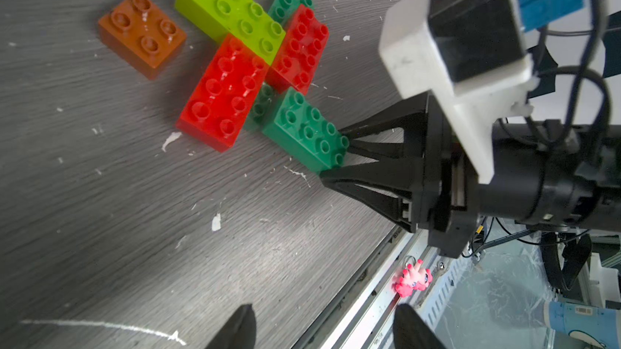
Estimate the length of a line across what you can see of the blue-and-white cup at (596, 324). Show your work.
Physical size ≈ 7.9 cm
Edge pixels: (590, 343), (603, 308)
Apparent size = √((603 − 590)² + (343 − 308)²) = 37 px
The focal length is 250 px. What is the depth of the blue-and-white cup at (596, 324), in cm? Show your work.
Distance = focal length × physical size / apparent size = 250 × 7.9 / 37 = 53.4 cm
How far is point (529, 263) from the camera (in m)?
0.599
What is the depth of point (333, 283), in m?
0.237
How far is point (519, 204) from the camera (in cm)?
14.4
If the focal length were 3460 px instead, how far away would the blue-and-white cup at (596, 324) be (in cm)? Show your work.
Distance = focal length × physical size / apparent size = 3460 × 7.9 / 37 = 738.8 cm
